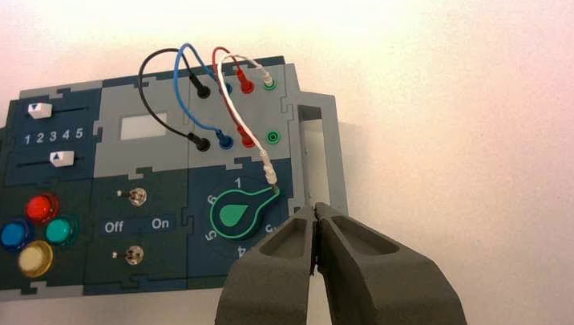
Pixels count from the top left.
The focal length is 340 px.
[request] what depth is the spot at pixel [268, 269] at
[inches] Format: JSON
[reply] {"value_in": 3}
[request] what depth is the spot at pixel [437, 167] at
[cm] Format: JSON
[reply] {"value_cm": 38}
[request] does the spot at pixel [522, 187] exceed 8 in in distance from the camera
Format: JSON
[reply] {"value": true}
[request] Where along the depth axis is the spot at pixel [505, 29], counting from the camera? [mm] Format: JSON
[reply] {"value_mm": 409}
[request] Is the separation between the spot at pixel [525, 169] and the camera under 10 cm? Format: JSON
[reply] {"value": false}
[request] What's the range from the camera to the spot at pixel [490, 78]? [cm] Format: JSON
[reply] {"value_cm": 40}
